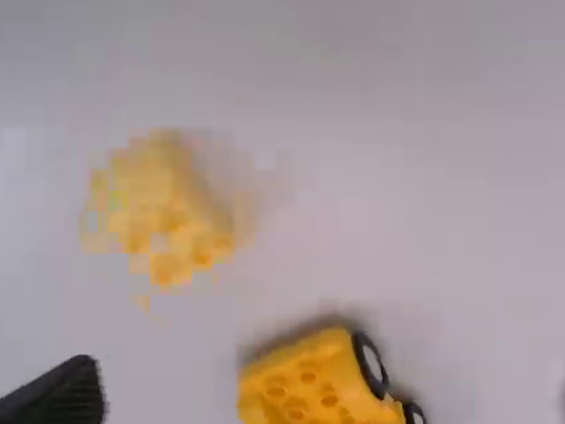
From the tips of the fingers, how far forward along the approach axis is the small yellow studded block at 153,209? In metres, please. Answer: About 0.088 m
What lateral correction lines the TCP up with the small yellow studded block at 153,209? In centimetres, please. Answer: Left by 6.2 cm
